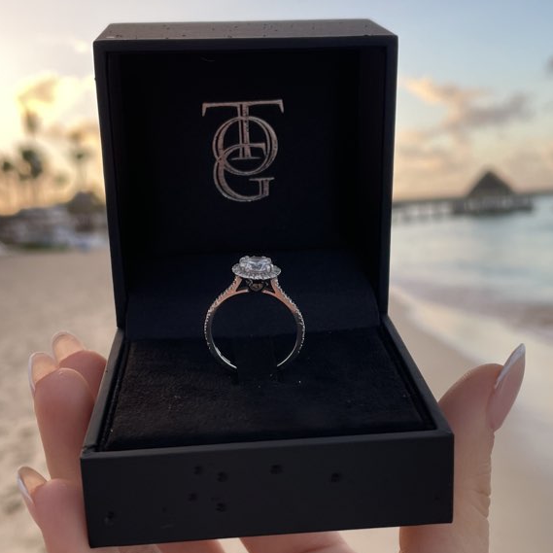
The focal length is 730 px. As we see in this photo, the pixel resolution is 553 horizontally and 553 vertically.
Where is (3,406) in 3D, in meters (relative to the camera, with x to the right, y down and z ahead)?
(-1.81, 0.86, 4.81)

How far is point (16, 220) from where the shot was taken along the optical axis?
37411 mm

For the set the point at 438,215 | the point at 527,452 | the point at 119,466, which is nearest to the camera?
the point at 119,466

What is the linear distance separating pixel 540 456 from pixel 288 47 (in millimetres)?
2823

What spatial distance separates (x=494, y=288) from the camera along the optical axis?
382 inches

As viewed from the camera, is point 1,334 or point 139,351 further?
point 1,334

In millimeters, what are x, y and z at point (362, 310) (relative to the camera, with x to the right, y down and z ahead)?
(209, 83, 1773)

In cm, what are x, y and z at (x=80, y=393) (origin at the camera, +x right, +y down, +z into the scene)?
(-39, 23, 146)

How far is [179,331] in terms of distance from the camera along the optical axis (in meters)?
1.74

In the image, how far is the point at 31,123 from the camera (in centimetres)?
4987

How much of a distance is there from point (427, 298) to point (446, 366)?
3.78 m

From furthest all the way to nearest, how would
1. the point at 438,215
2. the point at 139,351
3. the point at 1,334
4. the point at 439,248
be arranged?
the point at 438,215 > the point at 439,248 > the point at 1,334 > the point at 139,351

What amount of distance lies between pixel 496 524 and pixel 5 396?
11.5 feet

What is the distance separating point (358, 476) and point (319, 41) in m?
0.90

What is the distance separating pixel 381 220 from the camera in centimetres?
173

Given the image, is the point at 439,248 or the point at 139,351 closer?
the point at 139,351

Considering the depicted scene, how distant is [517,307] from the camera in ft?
26.7

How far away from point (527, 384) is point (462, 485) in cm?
377

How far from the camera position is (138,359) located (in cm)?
162

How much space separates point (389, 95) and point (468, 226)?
74.6 feet

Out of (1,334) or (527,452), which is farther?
(1,334)

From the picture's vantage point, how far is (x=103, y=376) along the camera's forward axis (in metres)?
1.51

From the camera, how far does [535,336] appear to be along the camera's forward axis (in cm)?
661
